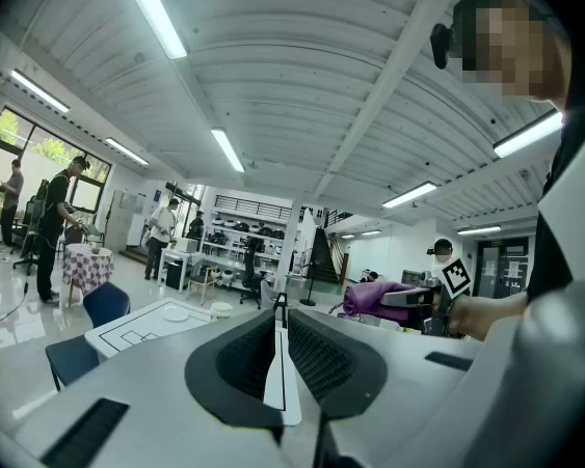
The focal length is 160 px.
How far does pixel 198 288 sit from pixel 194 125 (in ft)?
10.912

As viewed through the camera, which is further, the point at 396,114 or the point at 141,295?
the point at 141,295

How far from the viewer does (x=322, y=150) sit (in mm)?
2535

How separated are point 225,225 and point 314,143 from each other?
9.273 feet

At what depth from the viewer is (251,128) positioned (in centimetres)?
216.0

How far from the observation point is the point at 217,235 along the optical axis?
12.767 ft

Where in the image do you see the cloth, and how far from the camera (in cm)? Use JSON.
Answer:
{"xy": [373, 299], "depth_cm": 28.5}

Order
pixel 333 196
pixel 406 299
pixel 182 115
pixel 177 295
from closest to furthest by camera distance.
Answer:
pixel 406 299, pixel 182 115, pixel 177 295, pixel 333 196

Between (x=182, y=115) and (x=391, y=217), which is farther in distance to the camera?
(x=391, y=217)

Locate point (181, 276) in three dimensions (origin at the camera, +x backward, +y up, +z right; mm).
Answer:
(-2625, -854, -2193)

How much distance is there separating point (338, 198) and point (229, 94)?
3853 millimetres

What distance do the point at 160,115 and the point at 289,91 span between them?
7.140 feet

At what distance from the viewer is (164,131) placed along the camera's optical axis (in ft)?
6.981

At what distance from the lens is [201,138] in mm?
2420

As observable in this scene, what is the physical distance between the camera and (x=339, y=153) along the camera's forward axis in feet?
7.743

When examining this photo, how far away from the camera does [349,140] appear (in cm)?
193.9

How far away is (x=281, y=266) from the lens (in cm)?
392.9

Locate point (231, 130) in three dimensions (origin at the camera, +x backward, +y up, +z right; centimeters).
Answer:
(-222.5, 174.9, -99.6)
